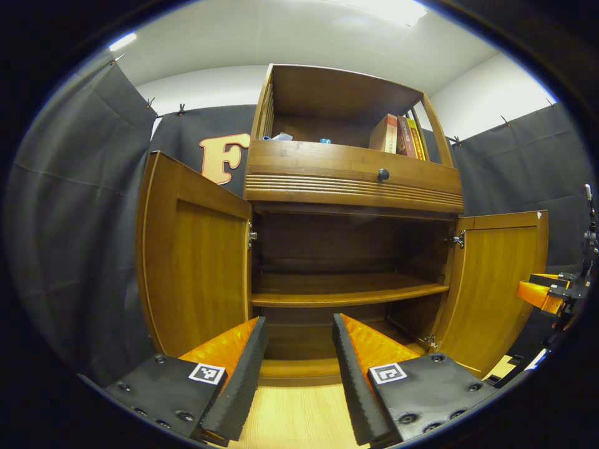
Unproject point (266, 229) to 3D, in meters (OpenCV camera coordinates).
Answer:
(-0.123, 0.022, 0.730)

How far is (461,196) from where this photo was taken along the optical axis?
419mm

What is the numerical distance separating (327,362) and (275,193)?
1.856ft

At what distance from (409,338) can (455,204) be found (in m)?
0.557

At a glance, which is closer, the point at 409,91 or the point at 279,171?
the point at 279,171

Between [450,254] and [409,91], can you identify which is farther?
[409,91]

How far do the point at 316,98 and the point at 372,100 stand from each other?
0.238 meters

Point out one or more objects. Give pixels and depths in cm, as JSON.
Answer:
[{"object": "dark knob", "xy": [382, 174], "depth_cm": 39.0}, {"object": "bare shelf", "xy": [350, 293], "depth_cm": 45.5}]

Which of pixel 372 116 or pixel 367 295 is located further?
pixel 372 116

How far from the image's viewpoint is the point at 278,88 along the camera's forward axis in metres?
0.627

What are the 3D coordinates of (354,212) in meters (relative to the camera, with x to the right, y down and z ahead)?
(0.114, -0.028, 0.406)

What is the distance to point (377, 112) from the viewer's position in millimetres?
730

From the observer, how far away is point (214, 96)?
1032 mm

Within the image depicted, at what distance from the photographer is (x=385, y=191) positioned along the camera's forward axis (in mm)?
404

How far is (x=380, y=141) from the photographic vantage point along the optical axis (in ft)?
2.095

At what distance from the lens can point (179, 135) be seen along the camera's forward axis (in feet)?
2.952

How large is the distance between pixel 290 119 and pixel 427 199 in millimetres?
725

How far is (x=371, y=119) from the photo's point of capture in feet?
2.597
